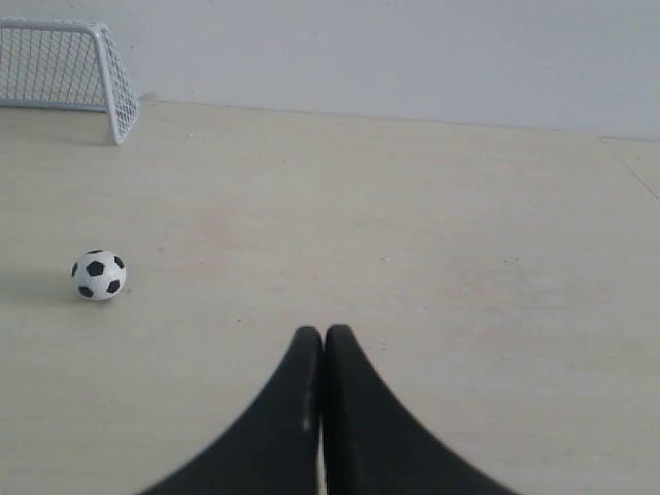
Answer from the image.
### Would the hand remain short of the ball located at (99, 274) following a 90 millimeters forward move along its axis? Return a boolean.
true

### is the ball located at (99, 274) more right than the gripper fingers
Return a boolean.
false

